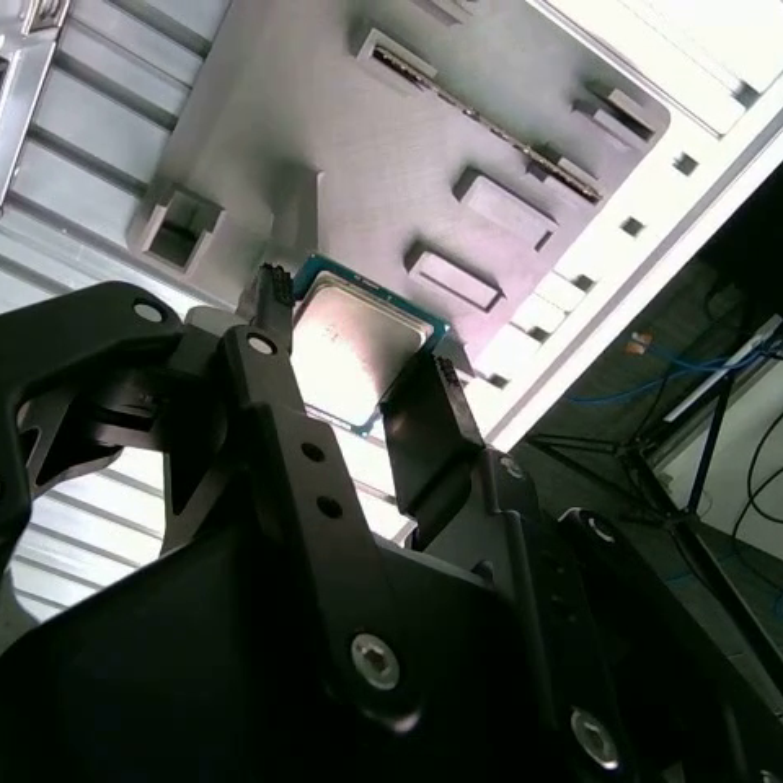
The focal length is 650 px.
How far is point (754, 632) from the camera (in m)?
1.01
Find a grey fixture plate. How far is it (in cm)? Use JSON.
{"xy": [283, 101], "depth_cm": 32.1}
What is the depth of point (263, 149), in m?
0.33
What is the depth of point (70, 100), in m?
0.33
